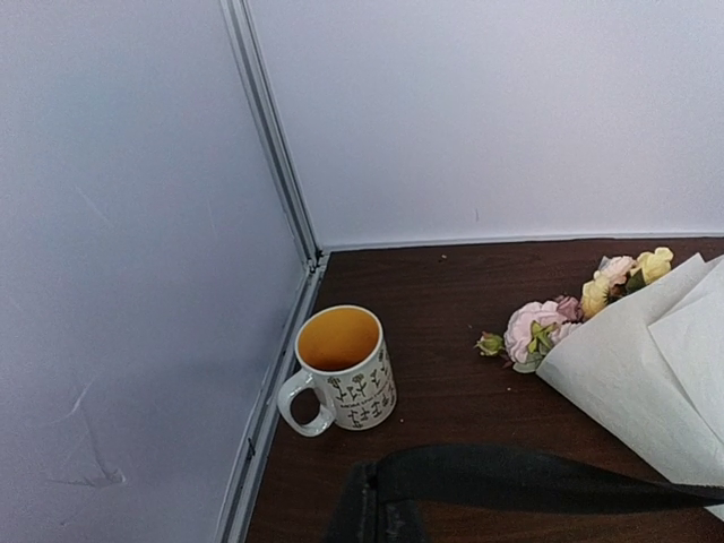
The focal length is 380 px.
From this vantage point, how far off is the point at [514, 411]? 392 mm
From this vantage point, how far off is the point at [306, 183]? 635 mm
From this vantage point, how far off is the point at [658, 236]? 566 mm
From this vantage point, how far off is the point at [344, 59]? 491 mm
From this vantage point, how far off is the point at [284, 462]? 391 mm
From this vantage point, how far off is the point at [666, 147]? 483 mm
